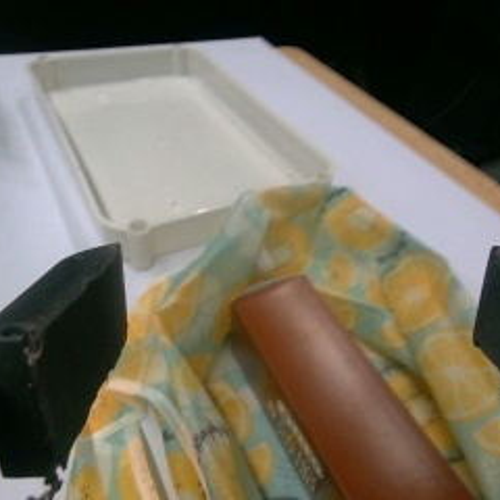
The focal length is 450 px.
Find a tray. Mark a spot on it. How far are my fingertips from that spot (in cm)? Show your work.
Where the fingertips would meet: pixel (290, 284), depth: about 11.2 cm
Tray: pixel (173, 142), depth: about 47.0 cm
Forward = object depth - fingertip depth = 47.0 - 11.2 = 35.8 cm
Right of the fingertips: about -9.3 cm
Down from the fingertips: about -12.1 cm
Straight-line distance = sqrt(forward^2 + right^2 + down^2) = sqrt(35.8^2 + (-9.3)^2 + (-12.1)^2) = 38.9 cm
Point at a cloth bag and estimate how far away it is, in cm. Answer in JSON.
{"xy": [211, 455], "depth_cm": 16.9}
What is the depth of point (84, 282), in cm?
7.7
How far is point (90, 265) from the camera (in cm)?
8.4
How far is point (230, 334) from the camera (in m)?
0.273
